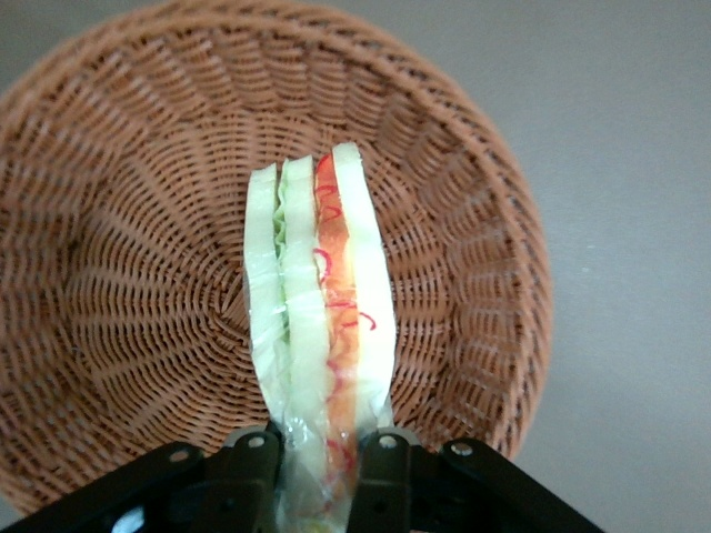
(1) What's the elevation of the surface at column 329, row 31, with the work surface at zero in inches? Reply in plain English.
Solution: It's 2 inches up.
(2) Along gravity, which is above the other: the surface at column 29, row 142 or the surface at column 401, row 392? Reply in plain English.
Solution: It's the surface at column 29, row 142.
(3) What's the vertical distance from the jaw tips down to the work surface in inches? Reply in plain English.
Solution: I'd estimate 4 inches.
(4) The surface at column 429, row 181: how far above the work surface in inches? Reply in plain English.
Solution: Its height is 1 inch.
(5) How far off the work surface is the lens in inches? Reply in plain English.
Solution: It's 10 inches up.
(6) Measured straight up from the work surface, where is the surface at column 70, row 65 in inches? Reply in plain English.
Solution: Its height is 2 inches.
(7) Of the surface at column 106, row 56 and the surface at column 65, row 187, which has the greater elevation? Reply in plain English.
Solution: The surface at column 106, row 56 is higher.
